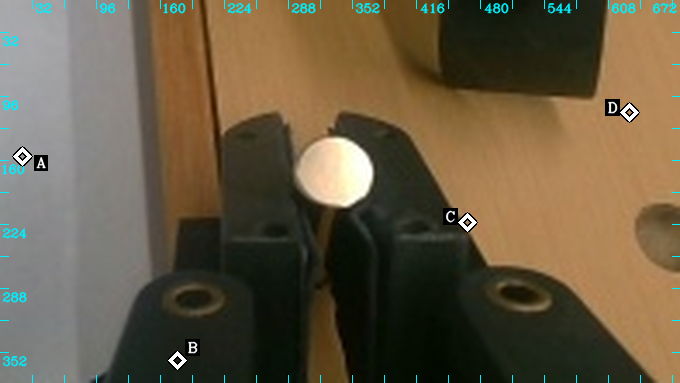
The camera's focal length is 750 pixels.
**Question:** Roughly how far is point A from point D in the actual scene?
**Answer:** 3.7 inches.

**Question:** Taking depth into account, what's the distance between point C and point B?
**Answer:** 2.1 inches.

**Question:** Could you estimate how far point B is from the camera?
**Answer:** 2.4 inches.

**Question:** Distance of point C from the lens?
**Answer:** 4.0 inches.

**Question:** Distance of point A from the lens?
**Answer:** 4.5 inches.

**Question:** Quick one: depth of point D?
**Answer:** 4.5 inches.

